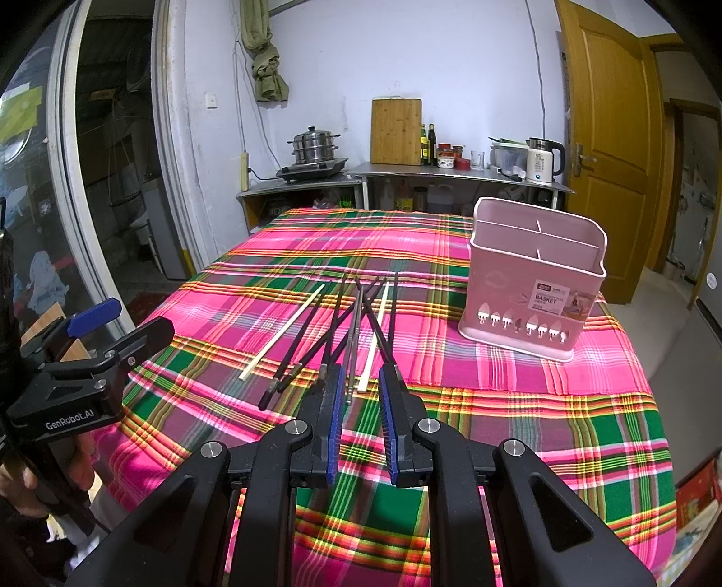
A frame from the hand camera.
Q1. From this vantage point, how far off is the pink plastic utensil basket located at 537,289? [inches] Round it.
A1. 9in

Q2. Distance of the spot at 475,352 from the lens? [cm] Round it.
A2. 28cm

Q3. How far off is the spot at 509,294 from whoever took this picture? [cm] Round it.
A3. 25cm

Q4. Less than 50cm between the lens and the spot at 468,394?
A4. Yes

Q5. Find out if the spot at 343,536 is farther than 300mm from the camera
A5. No

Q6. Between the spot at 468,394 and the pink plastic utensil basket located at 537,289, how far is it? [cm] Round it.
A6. 12cm

